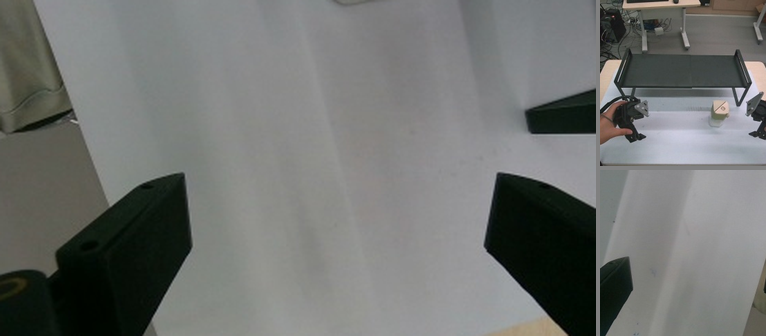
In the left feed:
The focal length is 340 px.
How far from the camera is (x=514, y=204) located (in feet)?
0.28

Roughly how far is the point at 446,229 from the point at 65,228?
3.336ft

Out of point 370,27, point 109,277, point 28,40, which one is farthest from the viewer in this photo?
point 28,40

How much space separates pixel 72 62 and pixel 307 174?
0.14 metres

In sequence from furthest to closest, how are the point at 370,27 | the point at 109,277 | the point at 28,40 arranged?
the point at 28,40 → the point at 370,27 → the point at 109,277

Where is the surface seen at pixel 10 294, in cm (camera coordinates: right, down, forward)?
(-4.5, 2.0, 5.5)

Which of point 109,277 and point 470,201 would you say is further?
point 470,201

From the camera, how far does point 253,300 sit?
207 millimetres

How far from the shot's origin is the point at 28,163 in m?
0.90

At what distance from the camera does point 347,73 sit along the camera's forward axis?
7.74 inches

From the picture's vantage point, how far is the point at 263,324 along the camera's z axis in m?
0.21

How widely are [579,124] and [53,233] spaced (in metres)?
1.11

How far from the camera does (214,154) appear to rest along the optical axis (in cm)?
19.6

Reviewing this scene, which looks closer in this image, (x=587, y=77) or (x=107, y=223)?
(x=107, y=223)

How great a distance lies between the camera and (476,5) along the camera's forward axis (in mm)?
198

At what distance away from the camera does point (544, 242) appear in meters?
0.08

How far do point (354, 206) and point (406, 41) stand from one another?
10.0 centimetres

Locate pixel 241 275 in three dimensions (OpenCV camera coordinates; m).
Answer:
(-0.034, 0.064, 0.204)

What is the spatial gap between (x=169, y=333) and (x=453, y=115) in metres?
0.21

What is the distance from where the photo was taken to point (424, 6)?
0.20m

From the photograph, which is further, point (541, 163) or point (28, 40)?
point (28, 40)

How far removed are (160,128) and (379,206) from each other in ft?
0.44

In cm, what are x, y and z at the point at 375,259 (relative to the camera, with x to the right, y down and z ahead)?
(4.8, 5.6, 20.9)
